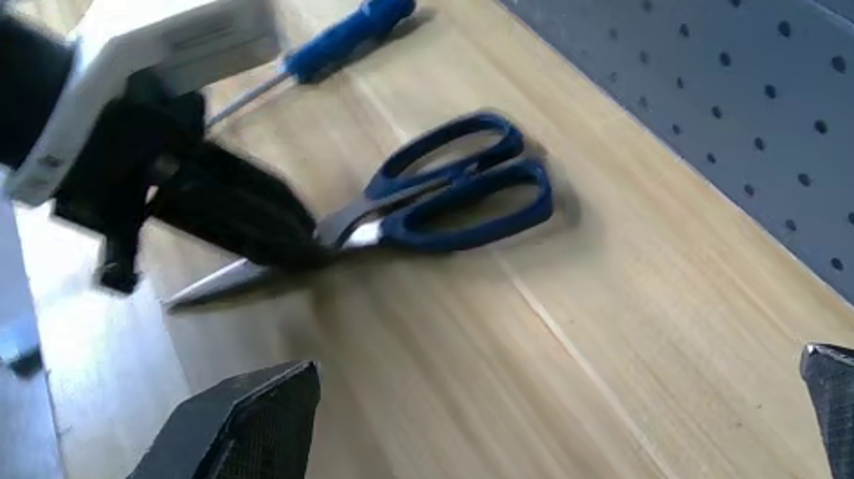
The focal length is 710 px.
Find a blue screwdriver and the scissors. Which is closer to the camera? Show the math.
Blue screwdriver: at (377, 17), depth ≈ 41.3 cm
Scissors: at (402, 209), depth ≈ 32.1 cm
Depths: 32.1 < 41.3
Answer: scissors
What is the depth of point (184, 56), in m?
0.228
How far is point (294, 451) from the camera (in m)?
0.091
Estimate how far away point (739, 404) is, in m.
0.251
